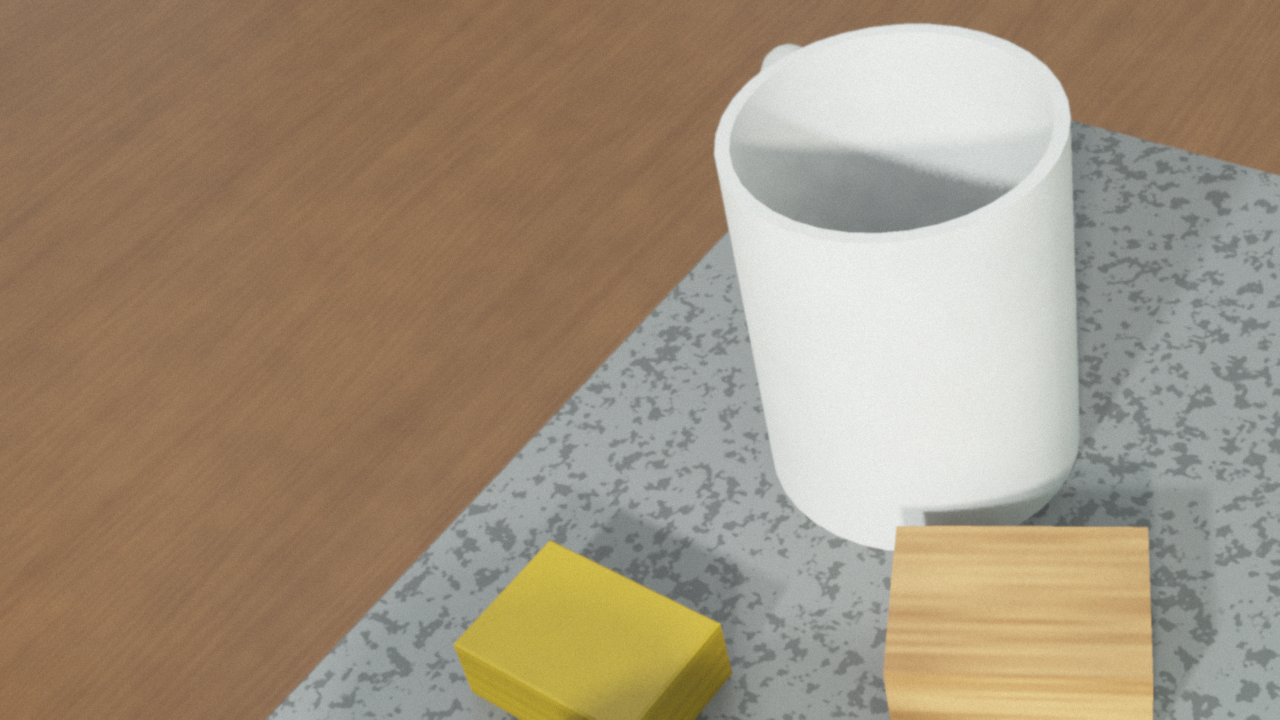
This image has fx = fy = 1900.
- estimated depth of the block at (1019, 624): 0.386 metres
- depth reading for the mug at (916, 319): 0.382 metres
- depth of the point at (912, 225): 0.455 metres
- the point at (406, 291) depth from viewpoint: 1.808 metres
